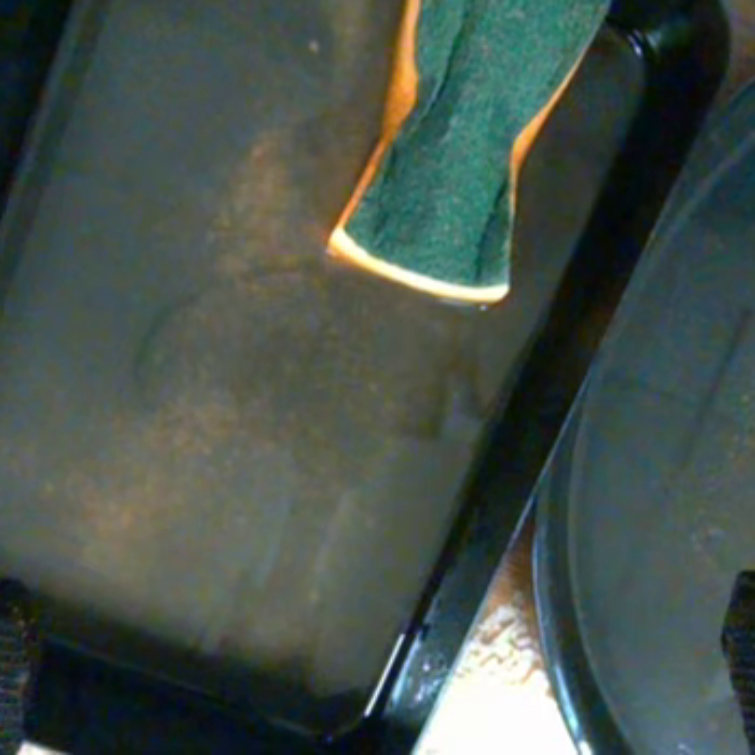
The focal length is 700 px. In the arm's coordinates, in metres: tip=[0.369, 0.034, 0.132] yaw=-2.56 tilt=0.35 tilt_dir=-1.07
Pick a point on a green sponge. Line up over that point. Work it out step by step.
Green sponge: pixel (497, 35)
Spot straight below the gripper: (371, 423)
Error right in the image: about 0.033 m
Error up in the image: about 0.114 m
Image right, in the arm's axes = (cos(yaw), sin(yaw)) = (cos(-2.56), sin(-2.56)) = (-0.836, -0.549)
Image up, in the arm's axes = (-sin(yaw), cos(yaw)) = (0.549, -0.836)
Move = error right * image right + error up * image up = 0.033 * (-0.836, -0.549) + 0.114 * (0.549, -0.836) = (0.035, -0.113) m
New position = tip + move = (0.369, 0.034) + (0.035, -0.113) = (0.404, -0.079) m
Distance to move = sqrt(0.035^2 + (-0.113)^2) = 0.118 m
Already lined up (within 0.02 m)? 0.118 >= 0.02, so no
